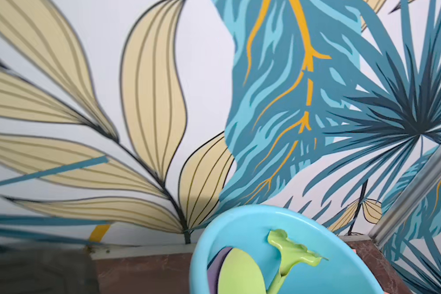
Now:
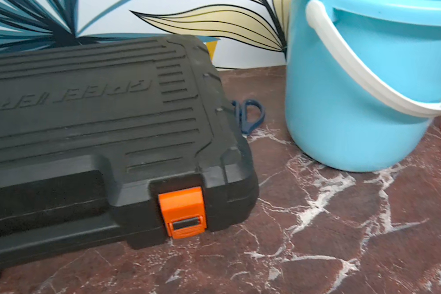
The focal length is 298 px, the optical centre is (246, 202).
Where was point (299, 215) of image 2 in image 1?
out of view
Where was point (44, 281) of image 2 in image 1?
out of view
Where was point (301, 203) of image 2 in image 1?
out of view
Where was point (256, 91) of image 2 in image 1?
out of view
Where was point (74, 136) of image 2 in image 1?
out of view
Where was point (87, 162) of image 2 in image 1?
out of view
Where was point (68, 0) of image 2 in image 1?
out of view
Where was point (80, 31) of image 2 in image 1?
out of view
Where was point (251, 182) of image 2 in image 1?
out of view
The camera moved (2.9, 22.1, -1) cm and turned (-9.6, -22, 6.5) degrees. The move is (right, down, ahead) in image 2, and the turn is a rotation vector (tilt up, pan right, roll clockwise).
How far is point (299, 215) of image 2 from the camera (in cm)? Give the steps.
Same point in image 1: out of view, so can't triangulate
Depth ≈ 32.3 cm
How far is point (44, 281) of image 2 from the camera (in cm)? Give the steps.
Same point in image 1: out of view, so can't triangulate
Depth ≈ 27.0 cm
